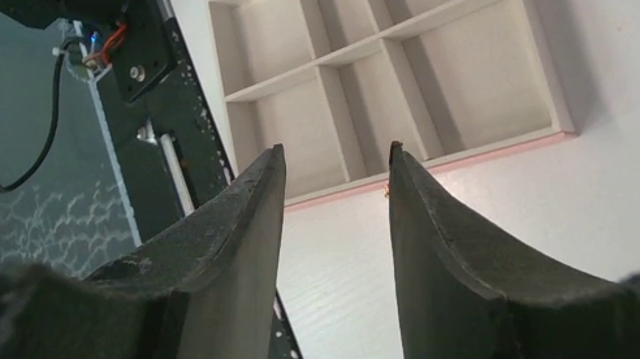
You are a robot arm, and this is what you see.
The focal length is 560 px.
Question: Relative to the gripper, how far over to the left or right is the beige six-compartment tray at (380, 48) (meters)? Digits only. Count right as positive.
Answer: 0.026

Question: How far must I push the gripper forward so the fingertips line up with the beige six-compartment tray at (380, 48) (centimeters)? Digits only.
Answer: 16.3

